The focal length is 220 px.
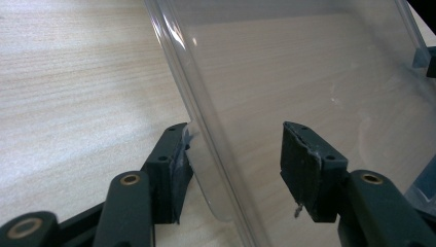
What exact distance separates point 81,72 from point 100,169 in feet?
0.161

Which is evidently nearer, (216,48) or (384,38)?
(216,48)

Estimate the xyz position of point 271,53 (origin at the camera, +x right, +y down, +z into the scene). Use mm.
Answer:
(42, -56, 178)

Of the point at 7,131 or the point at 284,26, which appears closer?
the point at 7,131

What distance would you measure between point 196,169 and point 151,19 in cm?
8.9

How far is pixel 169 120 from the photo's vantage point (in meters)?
0.116

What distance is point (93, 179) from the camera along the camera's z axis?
0.298ft

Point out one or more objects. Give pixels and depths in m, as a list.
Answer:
- lid (308,66): 0.195 m

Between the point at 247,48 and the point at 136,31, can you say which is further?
the point at 247,48

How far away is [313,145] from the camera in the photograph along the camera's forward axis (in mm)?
77

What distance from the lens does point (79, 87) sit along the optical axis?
0.104 meters

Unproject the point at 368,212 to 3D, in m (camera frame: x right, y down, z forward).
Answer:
(0.036, 0.021, 0.054)

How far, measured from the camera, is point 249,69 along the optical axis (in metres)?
0.160

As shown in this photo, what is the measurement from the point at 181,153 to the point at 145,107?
42 mm

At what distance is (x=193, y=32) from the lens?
144 millimetres

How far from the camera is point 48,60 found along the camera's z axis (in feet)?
0.338

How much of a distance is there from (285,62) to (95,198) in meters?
0.161

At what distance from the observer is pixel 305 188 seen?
79mm
